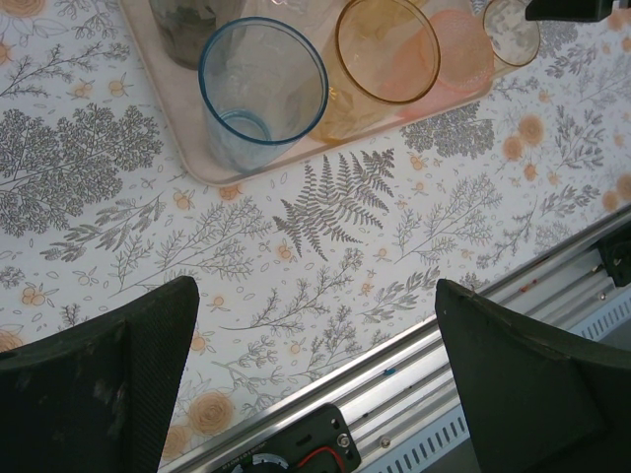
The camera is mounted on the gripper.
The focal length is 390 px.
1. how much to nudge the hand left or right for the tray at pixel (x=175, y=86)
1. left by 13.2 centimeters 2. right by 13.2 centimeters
1. left by 13.2 centimeters
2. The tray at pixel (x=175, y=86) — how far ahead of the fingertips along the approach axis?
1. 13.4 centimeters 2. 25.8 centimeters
2. 25.8 centimeters
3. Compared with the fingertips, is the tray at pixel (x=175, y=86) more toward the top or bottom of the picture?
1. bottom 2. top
2. top
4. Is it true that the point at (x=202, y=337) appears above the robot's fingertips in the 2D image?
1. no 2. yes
1. no
